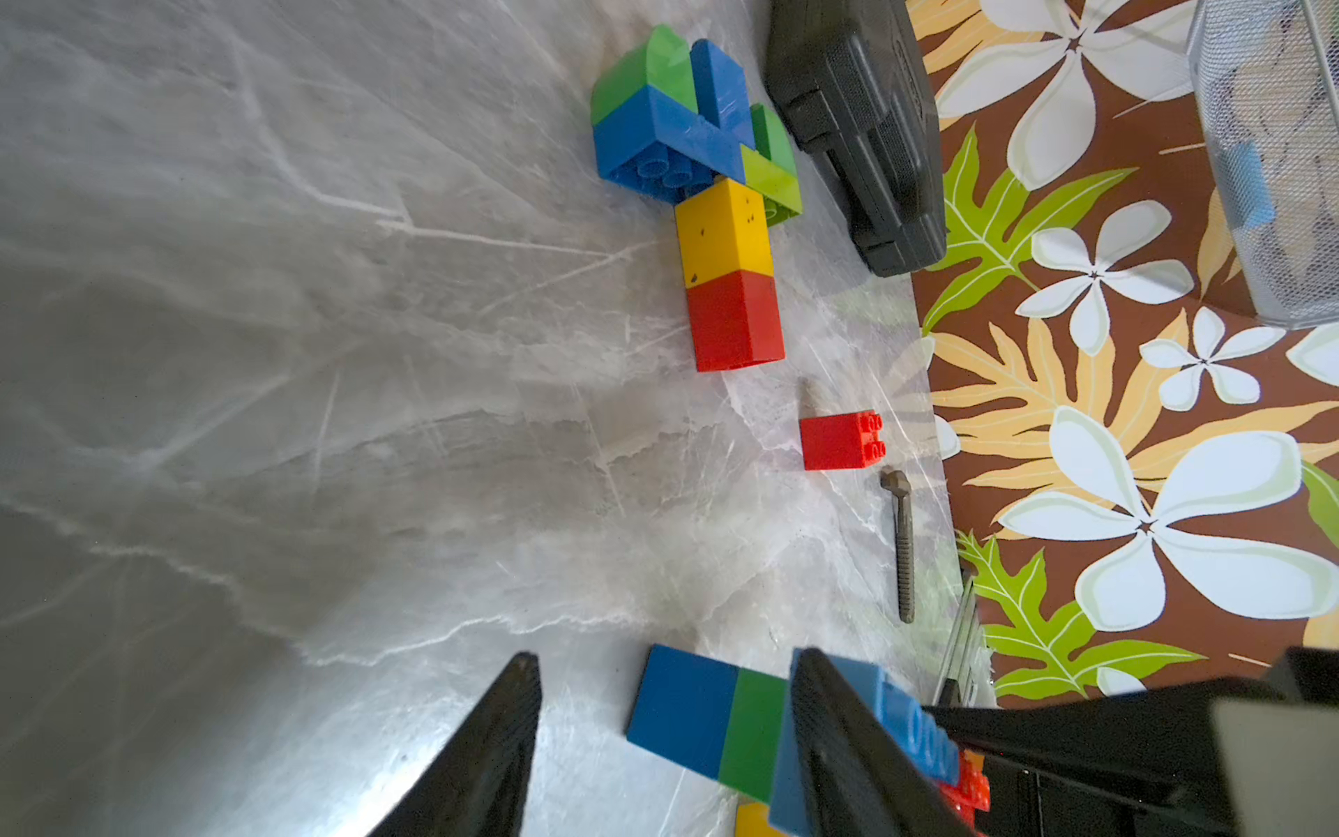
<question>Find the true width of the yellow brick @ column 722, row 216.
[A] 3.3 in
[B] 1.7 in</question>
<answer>[B] 1.7 in</answer>
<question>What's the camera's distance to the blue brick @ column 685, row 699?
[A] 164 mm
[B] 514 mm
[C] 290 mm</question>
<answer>[A] 164 mm</answer>
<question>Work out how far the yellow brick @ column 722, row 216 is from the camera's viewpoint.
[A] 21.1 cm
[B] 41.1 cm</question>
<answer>[A] 21.1 cm</answer>
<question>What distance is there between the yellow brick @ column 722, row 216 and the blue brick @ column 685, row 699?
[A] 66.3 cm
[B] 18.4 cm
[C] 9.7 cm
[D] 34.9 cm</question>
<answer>[B] 18.4 cm</answer>
